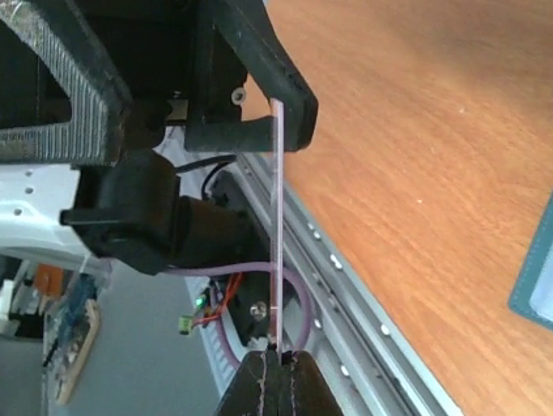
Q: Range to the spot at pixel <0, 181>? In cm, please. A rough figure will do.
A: 39
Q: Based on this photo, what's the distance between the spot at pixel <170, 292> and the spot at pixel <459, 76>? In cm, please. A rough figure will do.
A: 40
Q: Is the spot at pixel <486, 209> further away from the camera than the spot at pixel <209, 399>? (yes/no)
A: No.
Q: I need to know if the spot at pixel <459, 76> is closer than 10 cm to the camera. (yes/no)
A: No.
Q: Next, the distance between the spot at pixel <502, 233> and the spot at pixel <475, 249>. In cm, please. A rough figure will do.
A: 2
